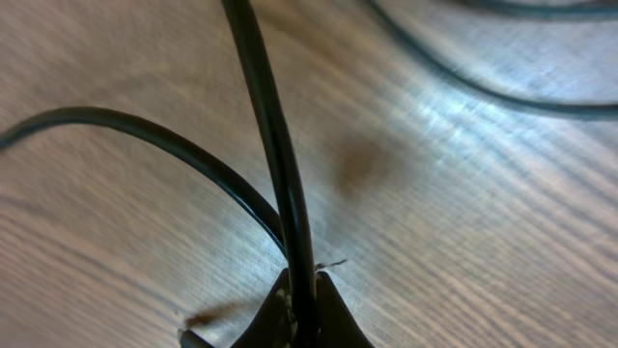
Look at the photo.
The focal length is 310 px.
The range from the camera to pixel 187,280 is 15.1 cm.
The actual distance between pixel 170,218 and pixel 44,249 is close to 7.9 cm.
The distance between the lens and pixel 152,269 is 15.2 cm.
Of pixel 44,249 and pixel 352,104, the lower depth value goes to pixel 352,104.
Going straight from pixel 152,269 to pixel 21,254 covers 7.7 cm.
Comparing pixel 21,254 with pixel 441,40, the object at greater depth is pixel 21,254.
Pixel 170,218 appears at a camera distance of 14.1 cm.
